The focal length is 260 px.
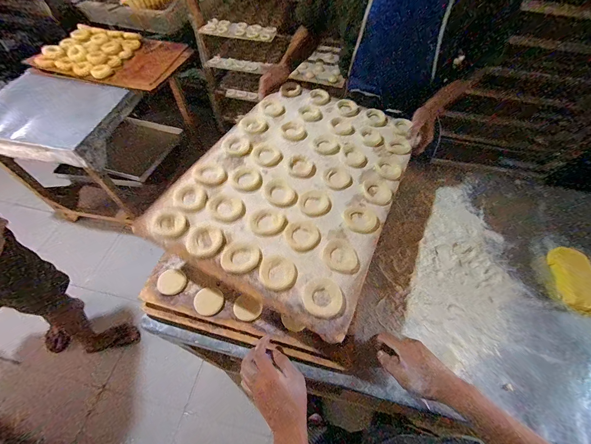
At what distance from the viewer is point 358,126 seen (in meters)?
0.697

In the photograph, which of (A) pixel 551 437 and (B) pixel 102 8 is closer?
(A) pixel 551 437

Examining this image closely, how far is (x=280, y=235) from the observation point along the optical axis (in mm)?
503

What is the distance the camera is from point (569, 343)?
1.733 ft

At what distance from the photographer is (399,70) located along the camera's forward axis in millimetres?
736

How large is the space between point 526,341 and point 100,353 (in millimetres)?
1701

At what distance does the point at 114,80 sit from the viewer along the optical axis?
1302 mm

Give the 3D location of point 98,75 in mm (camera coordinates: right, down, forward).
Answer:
(-974, -721, 1298)

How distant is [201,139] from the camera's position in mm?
1981

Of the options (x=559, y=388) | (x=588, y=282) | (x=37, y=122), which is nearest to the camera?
(x=559, y=388)

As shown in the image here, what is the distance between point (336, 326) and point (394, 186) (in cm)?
33.6

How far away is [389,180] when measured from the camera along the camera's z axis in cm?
59.8

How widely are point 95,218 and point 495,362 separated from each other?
214.5cm

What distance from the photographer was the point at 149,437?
3.775 feet

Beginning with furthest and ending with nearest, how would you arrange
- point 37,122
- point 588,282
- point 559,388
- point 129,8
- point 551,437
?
point 129,8, point 37,122, point 588,282, point 559,388, point 551,437

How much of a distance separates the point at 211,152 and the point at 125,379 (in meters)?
1.278

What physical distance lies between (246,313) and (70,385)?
132.0 cm

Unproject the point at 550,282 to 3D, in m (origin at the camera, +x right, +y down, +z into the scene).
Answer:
(0.581, 0.138, 0.599)

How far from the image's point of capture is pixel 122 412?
3.857 feet

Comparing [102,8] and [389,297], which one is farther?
[102,8]

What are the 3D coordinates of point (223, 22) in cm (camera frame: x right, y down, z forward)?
(-41.1, -113.6, 150.0)

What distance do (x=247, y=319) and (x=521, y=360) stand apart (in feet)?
1.767

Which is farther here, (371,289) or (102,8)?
(102,8)
